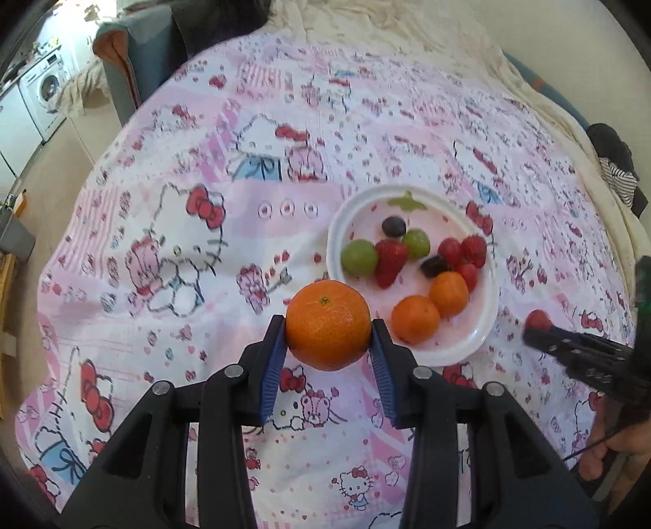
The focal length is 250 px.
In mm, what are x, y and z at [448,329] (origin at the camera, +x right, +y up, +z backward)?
(122, -69, -226)

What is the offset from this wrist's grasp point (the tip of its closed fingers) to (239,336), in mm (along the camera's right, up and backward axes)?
(-66, -22, -45)

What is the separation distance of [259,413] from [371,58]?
0.795m

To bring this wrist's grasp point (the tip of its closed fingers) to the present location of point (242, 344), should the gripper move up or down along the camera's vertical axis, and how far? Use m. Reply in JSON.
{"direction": "down", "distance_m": 0.028}

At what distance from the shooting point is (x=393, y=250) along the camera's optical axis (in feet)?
0.732

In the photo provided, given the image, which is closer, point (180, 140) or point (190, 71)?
point (180, 140)

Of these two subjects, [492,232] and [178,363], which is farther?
[492,232]

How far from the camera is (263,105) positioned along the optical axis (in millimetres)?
307

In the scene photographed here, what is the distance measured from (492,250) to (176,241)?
361mm

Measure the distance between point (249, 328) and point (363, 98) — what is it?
0.410 meters

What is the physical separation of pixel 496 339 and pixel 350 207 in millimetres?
221

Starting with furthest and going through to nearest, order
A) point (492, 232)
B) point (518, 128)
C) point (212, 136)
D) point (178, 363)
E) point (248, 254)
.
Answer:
point (518, 128) → point (492, 232) → point (212, 136) → point (248, 254) → point (178, 363)

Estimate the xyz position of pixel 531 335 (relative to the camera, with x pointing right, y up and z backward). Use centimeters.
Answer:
(18.6, -6.7, -16.4)

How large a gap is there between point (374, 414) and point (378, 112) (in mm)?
422

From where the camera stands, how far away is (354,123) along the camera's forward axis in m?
0.332

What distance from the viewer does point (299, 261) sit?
8.84 inches

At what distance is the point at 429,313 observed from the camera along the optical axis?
0.196 meters

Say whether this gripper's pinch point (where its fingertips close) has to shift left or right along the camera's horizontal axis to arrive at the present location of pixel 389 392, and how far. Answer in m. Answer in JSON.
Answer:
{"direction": "right", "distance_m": 0.021}

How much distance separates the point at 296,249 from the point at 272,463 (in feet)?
0.611

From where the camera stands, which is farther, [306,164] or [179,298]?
[306,164]

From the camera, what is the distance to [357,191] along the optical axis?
25.1 centimetres

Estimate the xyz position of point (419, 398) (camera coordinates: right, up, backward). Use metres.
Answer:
(0.029, -0.043, -0.066)

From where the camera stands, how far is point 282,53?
423mm

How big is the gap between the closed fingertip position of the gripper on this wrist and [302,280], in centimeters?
9.1

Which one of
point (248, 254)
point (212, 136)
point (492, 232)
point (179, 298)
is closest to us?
point (179, 298)

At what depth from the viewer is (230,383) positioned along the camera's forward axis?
0.225 ft

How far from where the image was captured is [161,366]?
0.146 metres
